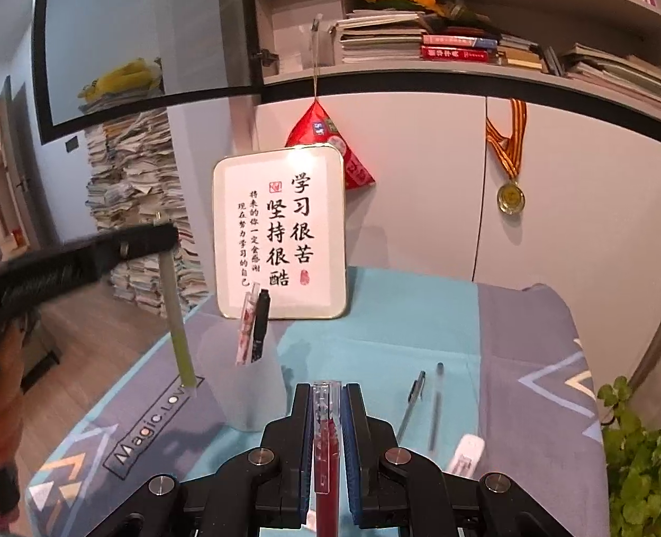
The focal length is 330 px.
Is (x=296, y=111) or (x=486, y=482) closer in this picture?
(x=486, y=482)

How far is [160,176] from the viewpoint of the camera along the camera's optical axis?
997 millimetres

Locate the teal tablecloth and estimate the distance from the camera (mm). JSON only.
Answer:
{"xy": [382, 318], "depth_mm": 444}

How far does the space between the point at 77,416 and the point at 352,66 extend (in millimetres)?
1435

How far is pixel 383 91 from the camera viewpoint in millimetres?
606

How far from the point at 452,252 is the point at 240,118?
58.1 centimetres

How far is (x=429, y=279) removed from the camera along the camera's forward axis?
527 mm

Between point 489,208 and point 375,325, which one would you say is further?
point 489,208

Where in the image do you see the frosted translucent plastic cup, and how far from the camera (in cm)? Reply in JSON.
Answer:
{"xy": [248, 387], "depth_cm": 26.1}

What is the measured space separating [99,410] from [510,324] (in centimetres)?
56.8

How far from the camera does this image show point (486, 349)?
14.51 inches

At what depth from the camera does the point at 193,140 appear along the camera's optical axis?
2.482ft

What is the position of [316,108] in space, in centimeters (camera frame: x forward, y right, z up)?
(62.8, -2.7, 33.8)

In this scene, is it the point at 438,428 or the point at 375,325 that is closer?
the point at 438,428

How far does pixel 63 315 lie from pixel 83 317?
10.01 inches

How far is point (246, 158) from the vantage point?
0.450 metres

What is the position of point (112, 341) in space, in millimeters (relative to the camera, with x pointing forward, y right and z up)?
(1274, -1040, -316)

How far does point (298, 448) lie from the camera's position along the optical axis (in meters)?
0.078

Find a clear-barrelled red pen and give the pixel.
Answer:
(326,483)

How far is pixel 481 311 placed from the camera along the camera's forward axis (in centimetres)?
43.6
